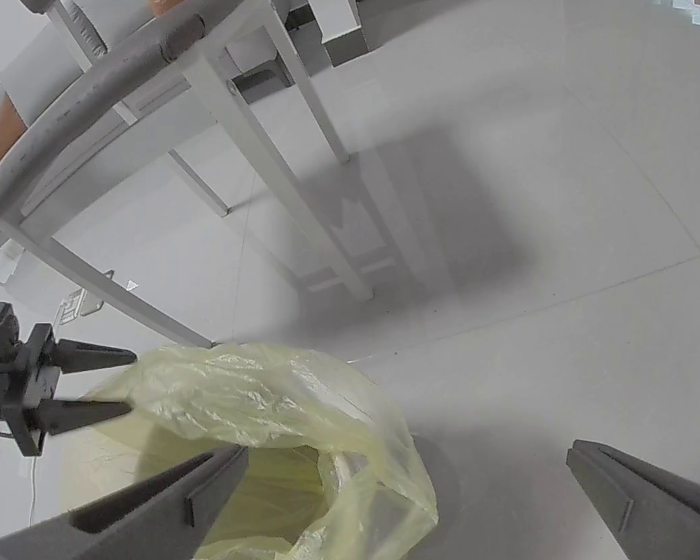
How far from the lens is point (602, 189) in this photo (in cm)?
47.5

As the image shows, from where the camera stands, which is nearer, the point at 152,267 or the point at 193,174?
the point at 193,174

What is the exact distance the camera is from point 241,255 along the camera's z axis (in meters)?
0.749

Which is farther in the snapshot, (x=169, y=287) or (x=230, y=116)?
(x=169, y=287)

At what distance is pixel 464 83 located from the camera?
76.9 cm

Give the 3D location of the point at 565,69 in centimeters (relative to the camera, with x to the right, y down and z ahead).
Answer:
(50.7, -51.7, 66.2)

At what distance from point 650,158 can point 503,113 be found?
31.8 centimetres

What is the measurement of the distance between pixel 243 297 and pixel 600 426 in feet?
2.062

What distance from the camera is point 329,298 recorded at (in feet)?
1.940

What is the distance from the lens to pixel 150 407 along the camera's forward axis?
0.233m

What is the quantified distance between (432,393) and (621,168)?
502mm

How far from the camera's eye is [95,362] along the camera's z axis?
28.1 centimetres

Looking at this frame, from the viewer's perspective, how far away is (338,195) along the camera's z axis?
2.359 feet

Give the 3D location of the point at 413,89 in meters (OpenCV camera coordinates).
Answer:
(0.153, -0.497, 0.830)

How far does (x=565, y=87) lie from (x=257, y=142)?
720 millimetres

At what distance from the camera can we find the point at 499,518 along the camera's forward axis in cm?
33.0

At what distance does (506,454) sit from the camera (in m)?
0.364

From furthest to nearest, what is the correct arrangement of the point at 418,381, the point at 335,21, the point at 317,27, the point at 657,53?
the point at 317,27, the point at 335,21, the point at 657,53, the point at 418,381

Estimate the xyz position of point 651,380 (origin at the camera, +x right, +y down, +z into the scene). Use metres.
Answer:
(0.364, 0.127, 0.322)

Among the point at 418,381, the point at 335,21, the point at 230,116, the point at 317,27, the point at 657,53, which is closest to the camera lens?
the point at 230,116

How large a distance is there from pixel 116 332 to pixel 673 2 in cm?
201.7

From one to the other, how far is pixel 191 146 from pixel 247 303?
2.811ft
